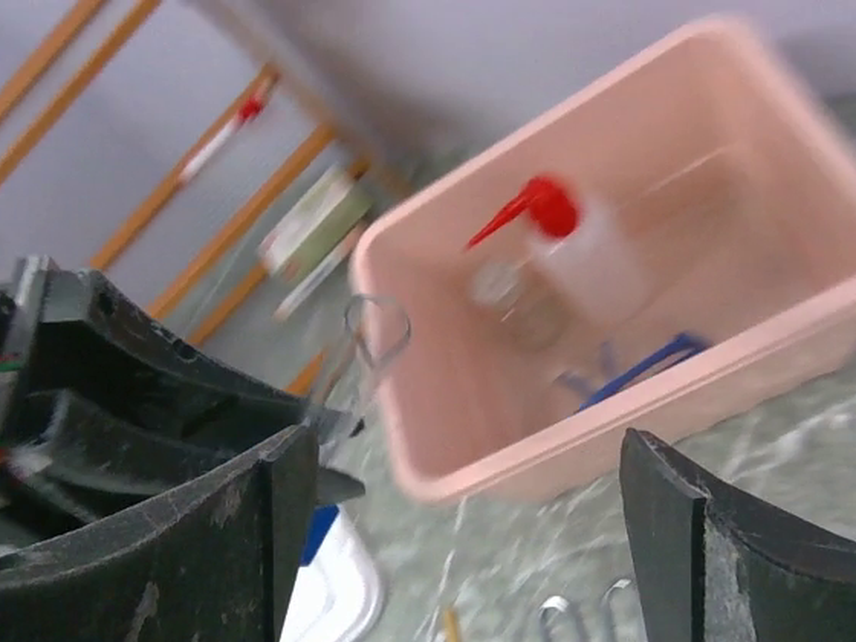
**Which side of the frame, left or right, holds the bottle seen at (x=583, y=256)?**
Right

**If the bottle seen at (x=583, y=256) is the target, is a rightward correction in the camera view the wrong move?**
No

**Rotate the picture 90 degrees anticlockwise: which edge, top or bottom, is the pink plastic tub seen at (x=766, y=222) now closer to?**
Top

**In an upside-down mirrored copy of this picture, flipped only top to bottom, which half holds the part of the pink plastic tub seen at (x=766, y=222): right or left?**
Right

